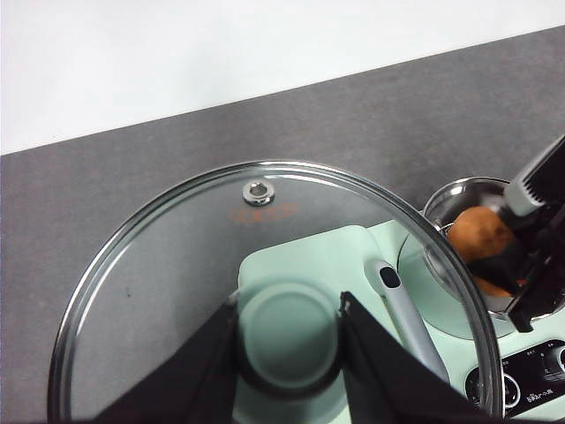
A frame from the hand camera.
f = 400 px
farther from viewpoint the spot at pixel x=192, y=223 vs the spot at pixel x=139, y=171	spot at pixel x=139, y=171
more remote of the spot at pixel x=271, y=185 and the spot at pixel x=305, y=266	spot at pixel x=305, y=266
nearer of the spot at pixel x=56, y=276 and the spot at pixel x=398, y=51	spot at pixel x=56, y=276
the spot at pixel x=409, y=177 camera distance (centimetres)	61.4
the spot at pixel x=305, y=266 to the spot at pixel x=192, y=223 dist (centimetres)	24.4
